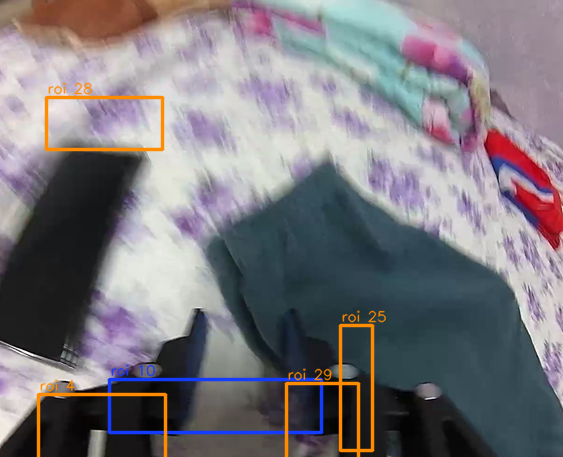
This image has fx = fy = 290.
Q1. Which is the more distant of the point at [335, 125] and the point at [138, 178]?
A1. The point at [335, 125].

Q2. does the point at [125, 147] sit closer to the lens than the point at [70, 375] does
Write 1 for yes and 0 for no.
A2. 0

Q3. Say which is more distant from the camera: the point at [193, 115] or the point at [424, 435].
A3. The point at [193, 115].

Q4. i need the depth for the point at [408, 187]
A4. 24.3 cm.

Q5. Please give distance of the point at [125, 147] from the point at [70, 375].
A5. 16.0 cm.

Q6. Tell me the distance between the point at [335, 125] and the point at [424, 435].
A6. 26.4 cm.

